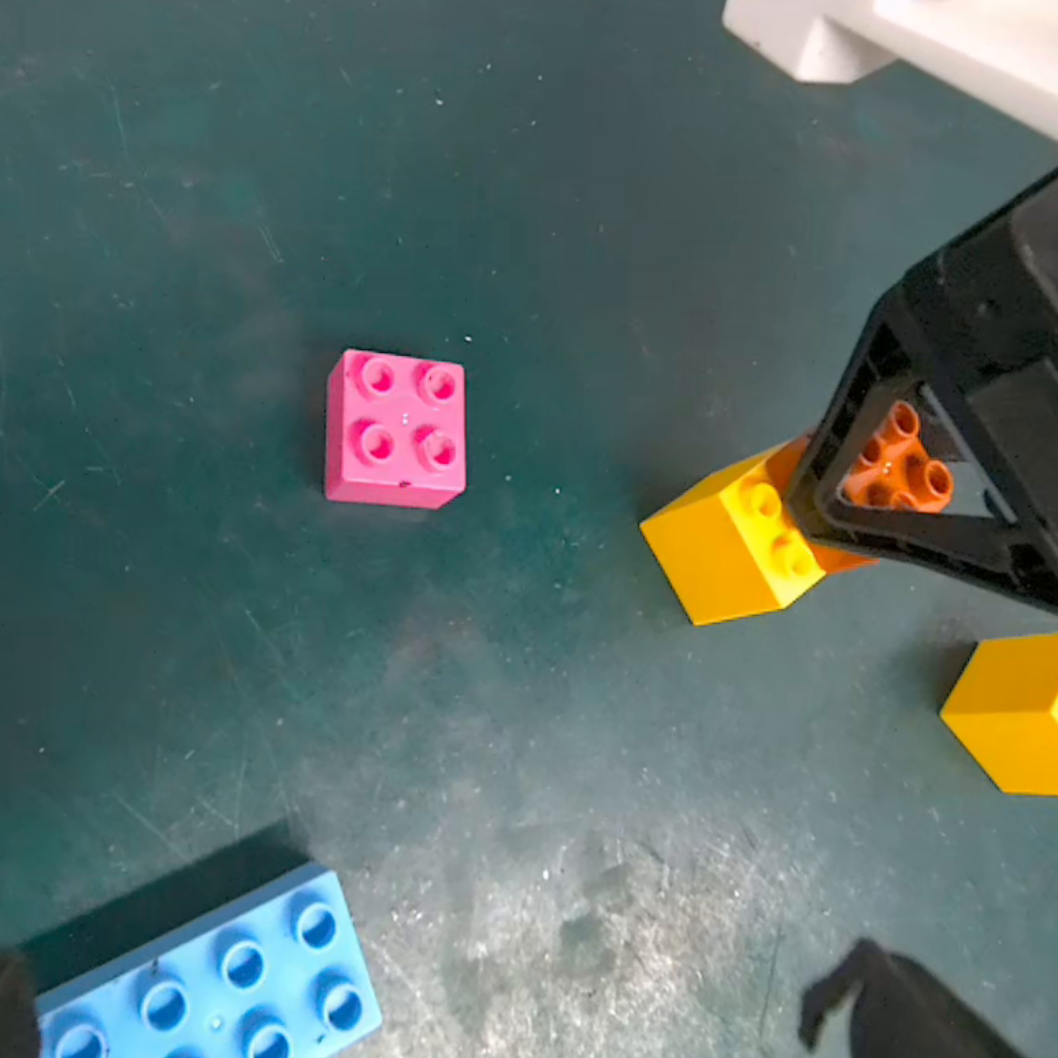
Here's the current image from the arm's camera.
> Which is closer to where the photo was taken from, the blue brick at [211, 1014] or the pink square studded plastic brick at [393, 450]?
The blue brick
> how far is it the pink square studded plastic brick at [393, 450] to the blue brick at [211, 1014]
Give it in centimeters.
11.6 centimeters
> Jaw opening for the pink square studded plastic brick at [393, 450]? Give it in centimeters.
3.3 centimeters
